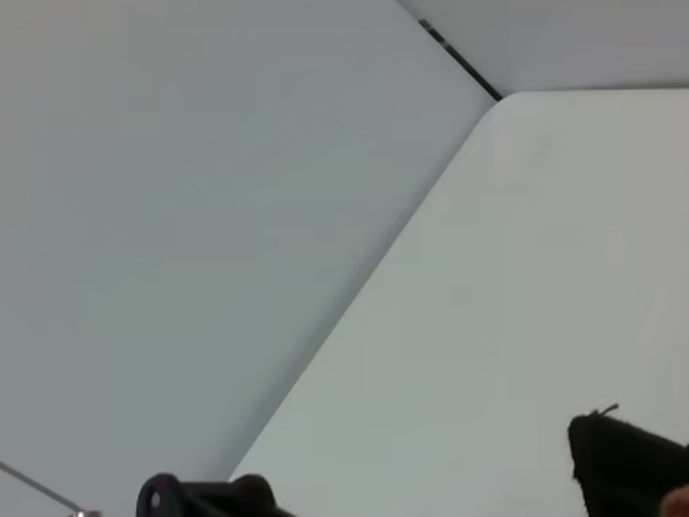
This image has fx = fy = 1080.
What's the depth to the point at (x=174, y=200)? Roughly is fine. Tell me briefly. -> It's about 68 centimetres away.
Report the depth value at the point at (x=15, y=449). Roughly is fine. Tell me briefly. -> About 66 centimetres.
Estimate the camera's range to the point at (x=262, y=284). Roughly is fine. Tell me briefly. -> 72 centimetres or so.
